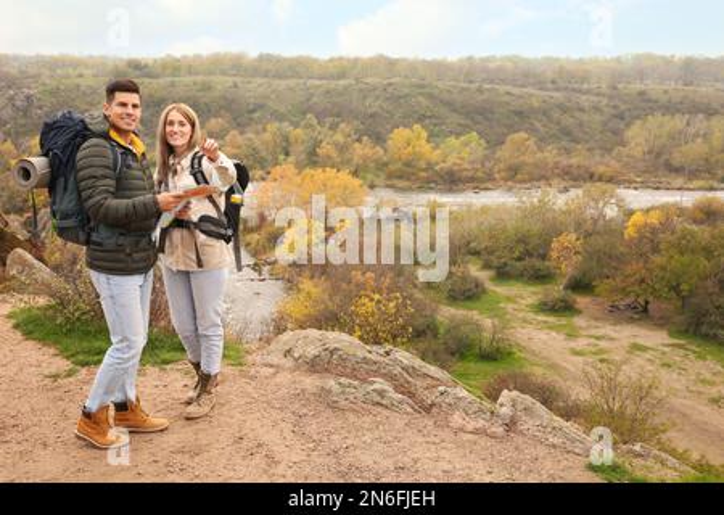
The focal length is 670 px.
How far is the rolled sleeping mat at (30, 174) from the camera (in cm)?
379.1
